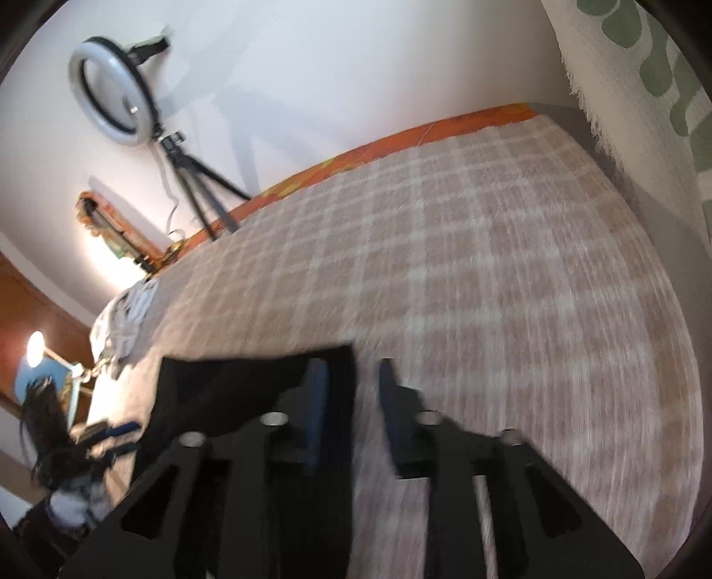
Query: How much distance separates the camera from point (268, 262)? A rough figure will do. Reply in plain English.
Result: The depth of point (268, 262) is 0.30 m.
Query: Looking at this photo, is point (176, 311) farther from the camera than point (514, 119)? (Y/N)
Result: Y
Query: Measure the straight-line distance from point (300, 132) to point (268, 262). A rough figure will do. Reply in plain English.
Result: Going straight from point (300, 132) to point (268, 262) covers 0.23 m.
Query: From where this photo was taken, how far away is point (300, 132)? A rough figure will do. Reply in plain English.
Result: Point (300, 132) is at a depth of 0.37 m.
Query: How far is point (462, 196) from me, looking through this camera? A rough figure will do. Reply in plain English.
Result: Along the camera's viewing axis, point (462, 196) is 0.21 m out.
